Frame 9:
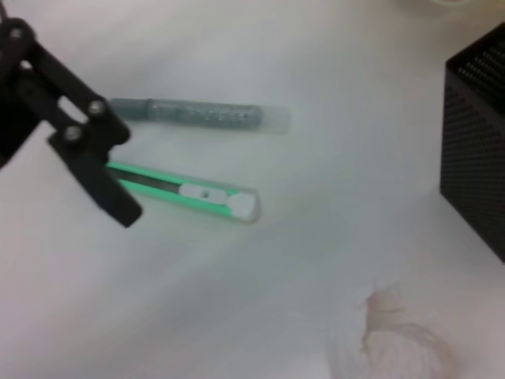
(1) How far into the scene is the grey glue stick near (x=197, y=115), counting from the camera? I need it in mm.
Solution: About 314 mm.
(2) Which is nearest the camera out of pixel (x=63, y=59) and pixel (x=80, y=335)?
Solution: Pixel (x=80, y=335) is nearer.
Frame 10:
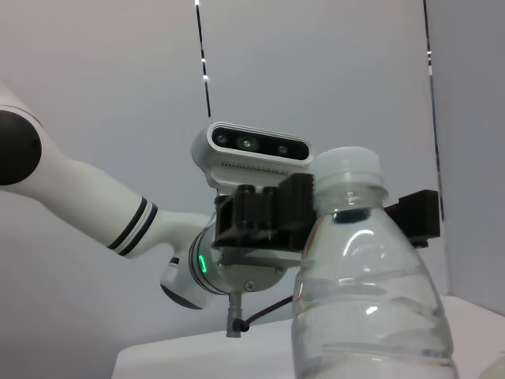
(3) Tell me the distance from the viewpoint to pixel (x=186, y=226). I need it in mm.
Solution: Its depth is about 493 mm.
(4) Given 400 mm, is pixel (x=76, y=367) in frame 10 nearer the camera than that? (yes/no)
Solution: no
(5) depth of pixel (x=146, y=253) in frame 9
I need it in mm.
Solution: Its depth is about 290 mm.
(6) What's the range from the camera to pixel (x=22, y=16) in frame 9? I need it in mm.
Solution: It's roughly 428 mm from the lens.
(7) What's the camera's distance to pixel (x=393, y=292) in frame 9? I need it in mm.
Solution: The camera is 236 mm from pixel (x=393, y=292) in frame 9.
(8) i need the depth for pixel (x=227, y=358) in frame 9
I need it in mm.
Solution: It's about 248 mm away.
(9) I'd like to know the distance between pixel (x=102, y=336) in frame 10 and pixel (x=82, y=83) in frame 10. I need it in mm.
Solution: Roughly 419 mm.
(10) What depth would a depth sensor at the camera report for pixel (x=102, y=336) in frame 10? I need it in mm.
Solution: Pixel (x=102, y=336) in frame 10 sits about 803 mm away.
